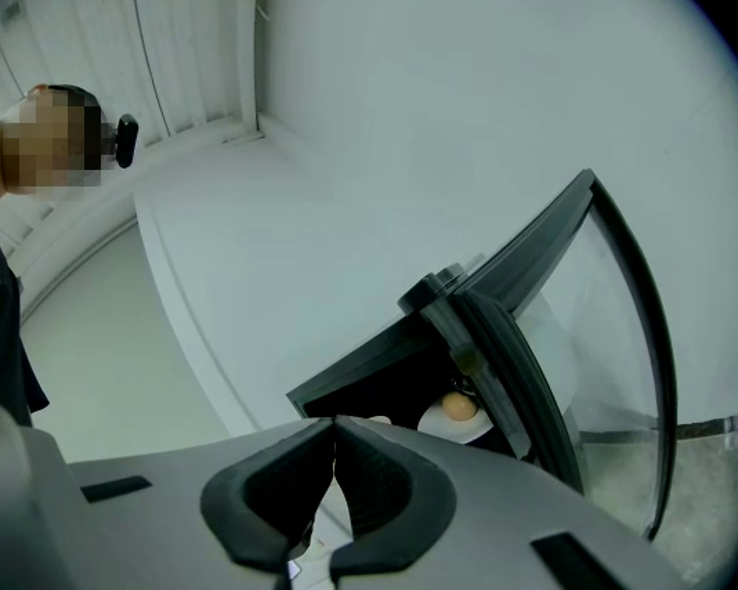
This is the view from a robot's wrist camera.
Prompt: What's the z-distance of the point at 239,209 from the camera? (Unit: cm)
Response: Its depth is about 100.1 cm.

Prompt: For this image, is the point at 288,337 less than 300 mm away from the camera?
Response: no

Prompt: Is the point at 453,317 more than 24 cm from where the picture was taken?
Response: no

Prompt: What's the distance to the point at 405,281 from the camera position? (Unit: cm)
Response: It's 106.2 cm away.

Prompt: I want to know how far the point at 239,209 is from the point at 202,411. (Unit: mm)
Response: Roughly 1052 mm.

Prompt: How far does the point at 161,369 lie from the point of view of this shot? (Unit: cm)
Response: Estimated at 64.3 cm.

